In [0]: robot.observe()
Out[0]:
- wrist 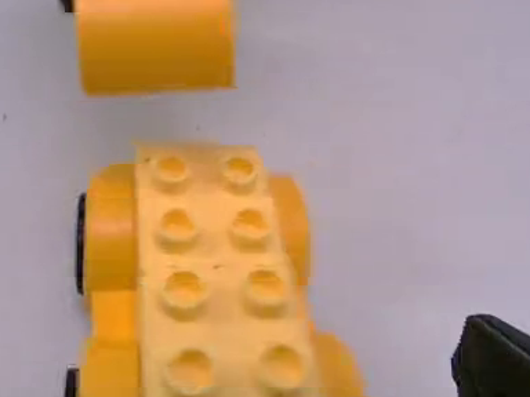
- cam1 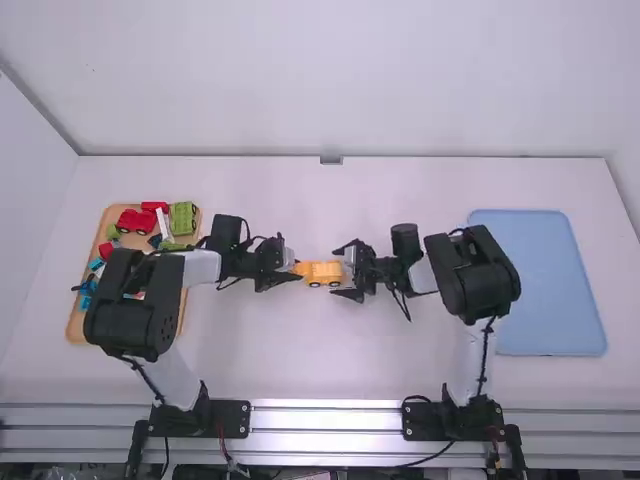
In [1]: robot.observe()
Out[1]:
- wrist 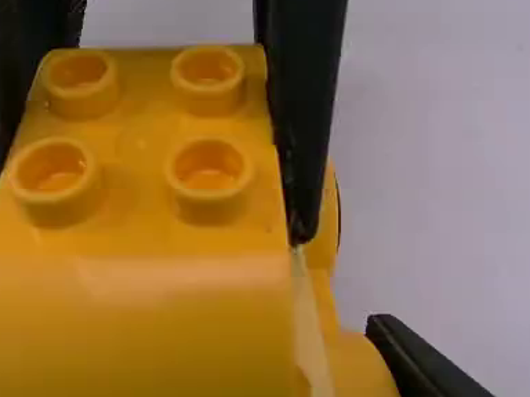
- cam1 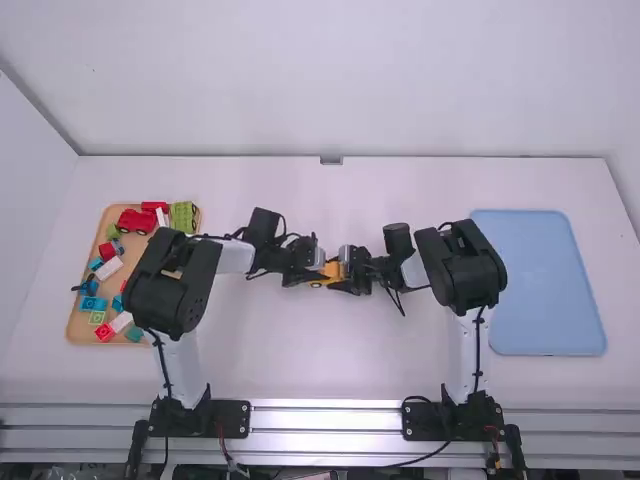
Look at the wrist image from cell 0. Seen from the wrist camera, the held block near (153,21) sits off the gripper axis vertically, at 4.9 cm up.
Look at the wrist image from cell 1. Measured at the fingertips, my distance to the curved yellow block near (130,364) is 4.2 cm.
